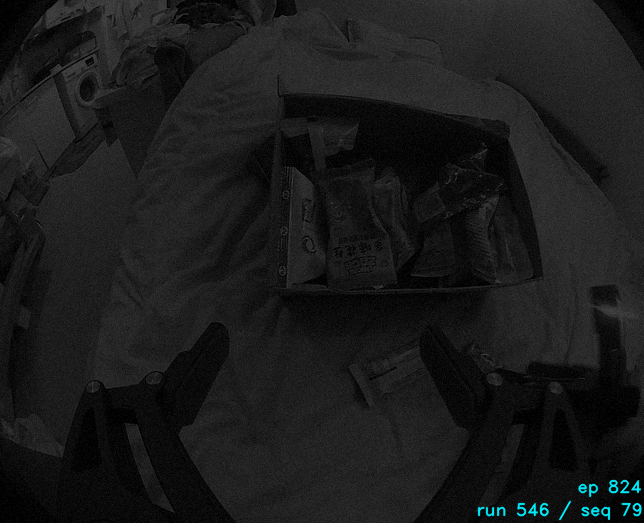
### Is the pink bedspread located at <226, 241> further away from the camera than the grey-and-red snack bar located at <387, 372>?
Yes.

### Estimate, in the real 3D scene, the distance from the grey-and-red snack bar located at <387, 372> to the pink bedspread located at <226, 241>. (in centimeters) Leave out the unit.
21.3

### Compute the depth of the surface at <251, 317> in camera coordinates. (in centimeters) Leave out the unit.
21.9

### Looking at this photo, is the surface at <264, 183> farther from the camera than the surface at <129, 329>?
Yes.

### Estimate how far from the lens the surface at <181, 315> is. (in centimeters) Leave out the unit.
20.2

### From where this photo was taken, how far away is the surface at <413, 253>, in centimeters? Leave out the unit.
23.6

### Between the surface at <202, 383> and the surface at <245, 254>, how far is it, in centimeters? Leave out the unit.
19.2

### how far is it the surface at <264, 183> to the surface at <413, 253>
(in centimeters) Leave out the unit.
20.4

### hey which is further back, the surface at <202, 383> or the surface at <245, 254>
surface at <245, 254>

